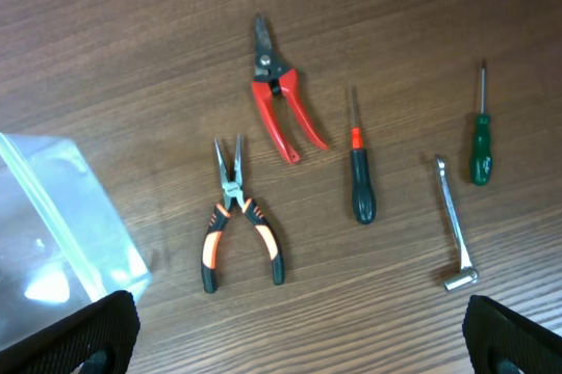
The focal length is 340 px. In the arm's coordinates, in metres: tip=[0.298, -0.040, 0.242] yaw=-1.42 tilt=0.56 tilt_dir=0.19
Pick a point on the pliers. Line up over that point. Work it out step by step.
Pliers: at (276, 76)
Spot straight below the gripper: (307, 253)
Error right in the picture ≈ -0.033 m
Error up in the picture ≈ 0.187 m
Picture right, in the arm's axes = (cos(yaw), sin(yaw)) = (cos(-1.42), sin(-1.42)) = (0.150, -0.989)
Picture up, in the arm's axes = (-sin(yaw), cos(yaw)) = (0.989, 0.150)
Move = error right · picture right + error up · picture up = -0.033 · (0.150, -0.989) + 0.187 · (0.989, 0.150) = (0.180, 0.061) m
Target = tip + move = (0.298, -0.040) + (0.180, 0.061) = (0.478, 0.021) m
Length of the move = √(0.180² + 0.061²) = 0.190 m
Already lined up (within 0.02 m)? 0.190 ≥ 0.02, so no
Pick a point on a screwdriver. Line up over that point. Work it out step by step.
Screwdriver: at (482, 157)
Spot straight below the gripper: (307, 253)
Error right in the picture ≈ 0.174 m
Error up in the picture ≈ 0.096 m
Picture right, in the arm's axes = (cos(yaw), sin(yaw)) = (cos(-1.42), sin(-1.42)) = (0.150, -0.989)
Picture up, in the arm's axes = (-sin(yaw), cos(yaw)) = (0.989, 0.150)
Move = error right · picture right + error up · picture up = 0.174 · (0.150, -0.989) + 0.096 · (0.989, 0.150) = (0.121, -0.158) m
Target = tip + move = (0.298, -0.040) + (0.121, -0.158) = (0.419, -0.198) m
Length of the move = √(0.121² + (-0.158)²) = 0.199 m
Already lined up (within 0.02 m)? 0.199 ≥ 0.02, so no
